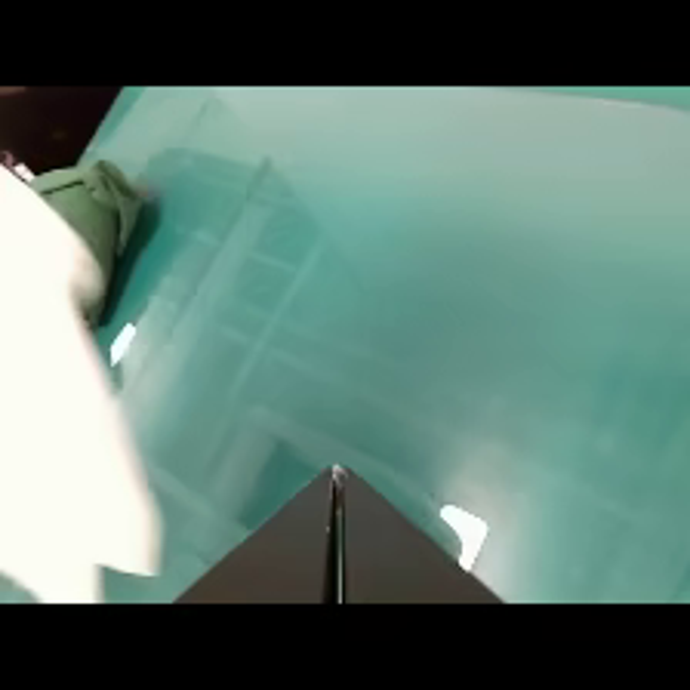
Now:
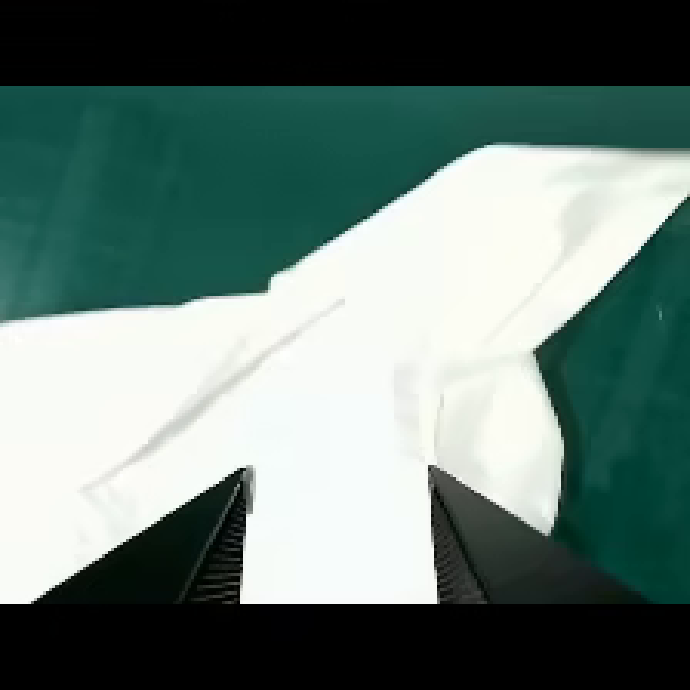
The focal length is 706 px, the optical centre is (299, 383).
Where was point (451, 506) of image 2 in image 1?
on the gripper
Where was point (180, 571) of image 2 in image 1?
on the gripper
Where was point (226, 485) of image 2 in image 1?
on the gripper
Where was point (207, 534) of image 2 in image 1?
on the gripper
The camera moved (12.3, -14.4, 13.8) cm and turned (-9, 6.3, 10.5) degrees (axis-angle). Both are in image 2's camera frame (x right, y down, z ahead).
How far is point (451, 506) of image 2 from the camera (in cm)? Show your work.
Same point in image 1: it moves with the camera, so can't triangulate
Depth ≈ 14.8 cm
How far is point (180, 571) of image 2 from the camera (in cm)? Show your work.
Same point in image 1: it moves with the camera, so can't triangulate
Depth ≈ 11.5 cm
